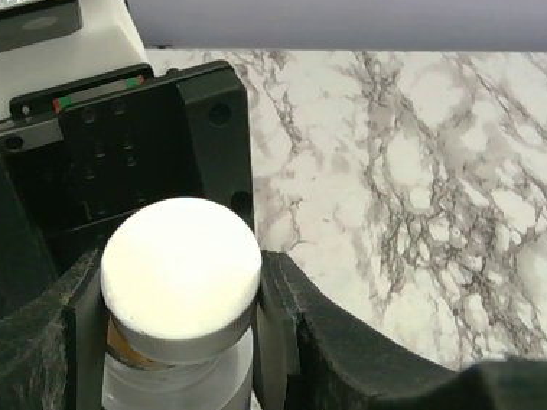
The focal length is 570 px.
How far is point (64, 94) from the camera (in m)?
0.190
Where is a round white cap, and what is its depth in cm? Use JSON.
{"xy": [182, 262], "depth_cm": 13.4}
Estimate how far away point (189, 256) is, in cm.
13.5
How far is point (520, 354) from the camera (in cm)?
50.6
